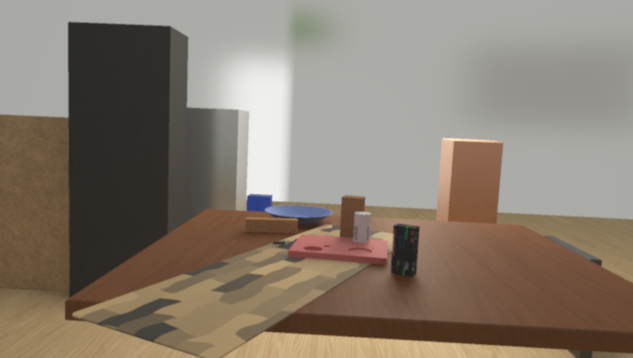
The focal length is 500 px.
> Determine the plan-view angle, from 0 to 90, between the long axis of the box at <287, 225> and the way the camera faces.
about 84°
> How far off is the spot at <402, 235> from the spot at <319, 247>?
about 181 mm
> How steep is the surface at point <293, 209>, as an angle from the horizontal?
about 33°
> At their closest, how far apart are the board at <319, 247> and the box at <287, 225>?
about 65 mm
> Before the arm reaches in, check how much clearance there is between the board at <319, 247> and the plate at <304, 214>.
about 119 mm
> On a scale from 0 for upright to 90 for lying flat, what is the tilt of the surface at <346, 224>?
about 0°
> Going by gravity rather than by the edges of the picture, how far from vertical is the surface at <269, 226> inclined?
about 0°
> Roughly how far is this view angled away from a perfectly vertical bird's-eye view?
about 84°
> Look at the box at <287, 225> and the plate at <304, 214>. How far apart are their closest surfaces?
about 34 mm
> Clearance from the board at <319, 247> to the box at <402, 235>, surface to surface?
about 26 mm
